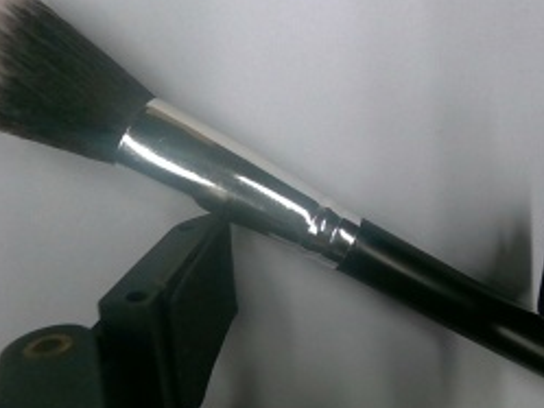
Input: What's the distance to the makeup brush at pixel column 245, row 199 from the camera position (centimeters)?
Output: 9.1 centimeters.
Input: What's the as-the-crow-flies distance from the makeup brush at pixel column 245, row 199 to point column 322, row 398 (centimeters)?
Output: 5.2 centimeters.
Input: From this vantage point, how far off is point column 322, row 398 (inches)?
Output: 4.2 inches.
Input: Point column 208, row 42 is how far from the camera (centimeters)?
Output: 9.9 centimeters.
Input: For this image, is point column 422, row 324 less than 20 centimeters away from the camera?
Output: Yes.
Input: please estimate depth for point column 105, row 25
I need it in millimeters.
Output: 100 millimeters.
